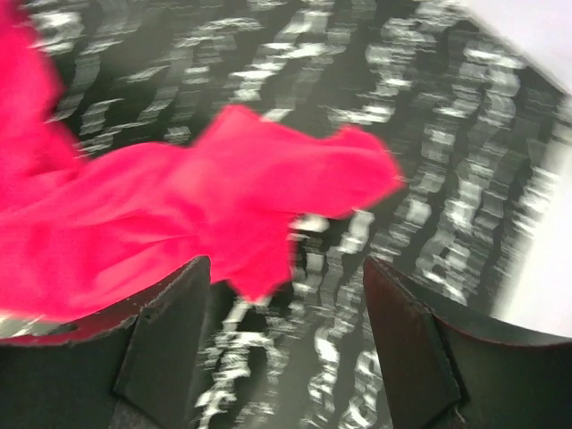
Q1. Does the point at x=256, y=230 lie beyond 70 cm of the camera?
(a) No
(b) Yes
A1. a

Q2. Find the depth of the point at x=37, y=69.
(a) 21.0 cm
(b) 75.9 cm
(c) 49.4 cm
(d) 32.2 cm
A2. d

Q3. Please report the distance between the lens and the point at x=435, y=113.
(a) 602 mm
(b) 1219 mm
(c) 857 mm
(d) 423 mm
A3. d

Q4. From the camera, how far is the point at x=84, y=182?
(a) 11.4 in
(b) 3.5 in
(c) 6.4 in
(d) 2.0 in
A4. a

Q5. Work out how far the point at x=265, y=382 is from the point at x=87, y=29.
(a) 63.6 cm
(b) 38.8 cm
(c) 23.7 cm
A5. b

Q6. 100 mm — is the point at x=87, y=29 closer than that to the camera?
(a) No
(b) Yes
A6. a

